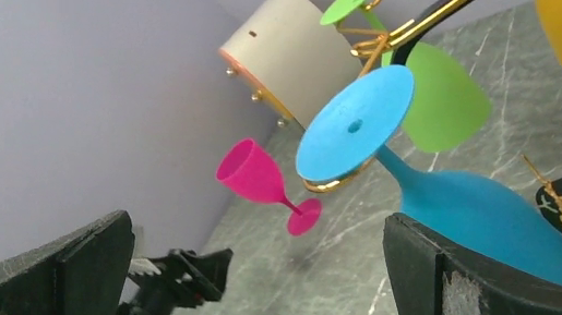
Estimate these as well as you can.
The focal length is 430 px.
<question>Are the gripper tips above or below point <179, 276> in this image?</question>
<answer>Above</answer>
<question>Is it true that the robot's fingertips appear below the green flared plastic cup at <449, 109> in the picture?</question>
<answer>Yes</answer>
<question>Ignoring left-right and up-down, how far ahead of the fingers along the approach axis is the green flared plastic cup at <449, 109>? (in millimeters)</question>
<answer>210mm</answer>
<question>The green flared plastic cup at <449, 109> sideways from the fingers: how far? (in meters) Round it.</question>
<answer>Right 0.16m</answer>
